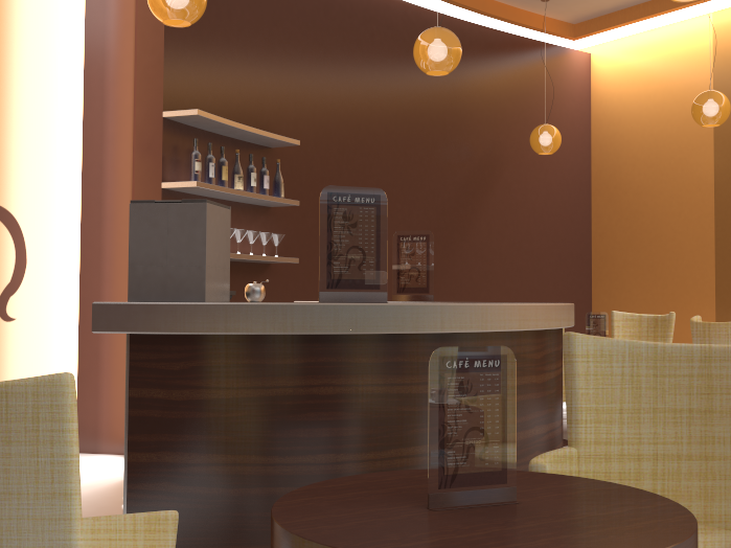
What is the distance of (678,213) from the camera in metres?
9.03

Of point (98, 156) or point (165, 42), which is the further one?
point (98, 156)

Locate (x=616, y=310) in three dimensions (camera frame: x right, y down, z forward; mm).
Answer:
(2625, 377, 9642)

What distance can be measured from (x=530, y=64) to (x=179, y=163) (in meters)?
4.74

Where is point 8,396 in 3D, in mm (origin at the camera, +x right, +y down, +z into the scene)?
(-451, 155, 1188)

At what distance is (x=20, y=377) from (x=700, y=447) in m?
4.25

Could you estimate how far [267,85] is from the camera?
22.6ft

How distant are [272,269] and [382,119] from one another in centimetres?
192

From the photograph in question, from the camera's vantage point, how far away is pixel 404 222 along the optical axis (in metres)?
8.25

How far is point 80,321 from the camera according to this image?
675 cm

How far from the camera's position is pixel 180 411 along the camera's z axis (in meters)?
3.00

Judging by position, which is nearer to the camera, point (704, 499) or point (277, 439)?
point (704, 499)

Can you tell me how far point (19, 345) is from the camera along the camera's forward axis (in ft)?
18.5

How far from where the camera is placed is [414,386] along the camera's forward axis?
3.16 metres

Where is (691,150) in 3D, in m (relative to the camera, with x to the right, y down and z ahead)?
(3.17, -1.20, 8.92)

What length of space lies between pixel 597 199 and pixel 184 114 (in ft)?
18.0

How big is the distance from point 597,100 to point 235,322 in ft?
25.6

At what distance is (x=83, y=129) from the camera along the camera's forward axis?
679cm

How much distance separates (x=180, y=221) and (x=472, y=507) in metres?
1.56

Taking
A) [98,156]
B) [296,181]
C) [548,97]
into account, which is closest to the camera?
[98,156]

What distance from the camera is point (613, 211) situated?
31.8ft

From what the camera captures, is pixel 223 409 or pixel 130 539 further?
pixel 223 409

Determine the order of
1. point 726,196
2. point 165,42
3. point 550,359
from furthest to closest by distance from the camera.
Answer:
1. point 726,196
2. point 165,42
3. point 550,359
